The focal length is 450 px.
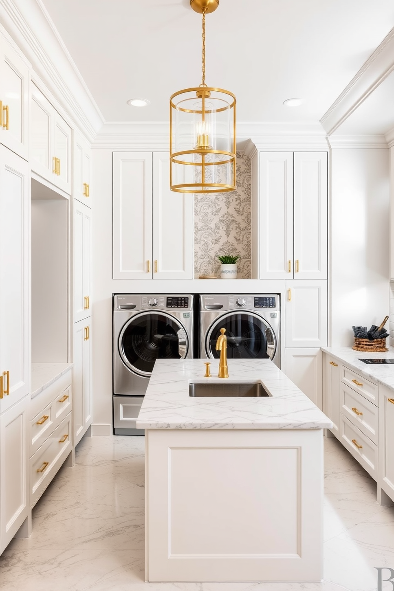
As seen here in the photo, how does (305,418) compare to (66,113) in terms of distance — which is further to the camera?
(66,113)

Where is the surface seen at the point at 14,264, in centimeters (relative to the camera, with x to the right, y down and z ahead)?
(-82, -14, 202)

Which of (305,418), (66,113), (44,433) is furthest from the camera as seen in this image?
(66,113)

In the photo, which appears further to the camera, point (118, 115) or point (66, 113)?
point (118, 115)

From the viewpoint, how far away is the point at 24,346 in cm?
215

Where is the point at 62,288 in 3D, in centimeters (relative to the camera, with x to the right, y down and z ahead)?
(-90, -5, 301)

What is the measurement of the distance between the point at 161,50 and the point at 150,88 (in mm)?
500

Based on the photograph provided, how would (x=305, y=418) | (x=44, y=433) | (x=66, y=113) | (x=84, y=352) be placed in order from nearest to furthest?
(x=305, y=418), (x=44, y=433), (x=66, y=113), (x=84, y=352)

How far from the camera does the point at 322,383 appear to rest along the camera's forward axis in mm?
3742

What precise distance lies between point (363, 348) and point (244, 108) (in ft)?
6.66

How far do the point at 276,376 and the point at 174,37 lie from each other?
1857mm

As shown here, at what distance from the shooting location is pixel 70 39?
2361 millimetres

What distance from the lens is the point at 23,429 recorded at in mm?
2139

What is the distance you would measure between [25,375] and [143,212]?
6.42ft

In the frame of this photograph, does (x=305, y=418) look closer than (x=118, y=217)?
Yes

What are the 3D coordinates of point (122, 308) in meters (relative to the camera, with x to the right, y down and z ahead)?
(-0.61, 0.11, 3.70)

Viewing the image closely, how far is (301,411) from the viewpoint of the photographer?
5.90ft

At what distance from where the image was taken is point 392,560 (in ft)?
6.63

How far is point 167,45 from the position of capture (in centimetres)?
244

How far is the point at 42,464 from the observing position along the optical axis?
2.45m

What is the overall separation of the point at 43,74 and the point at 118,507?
241cm

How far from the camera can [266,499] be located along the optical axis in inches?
69.4

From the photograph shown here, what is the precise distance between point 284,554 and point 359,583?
373 mm
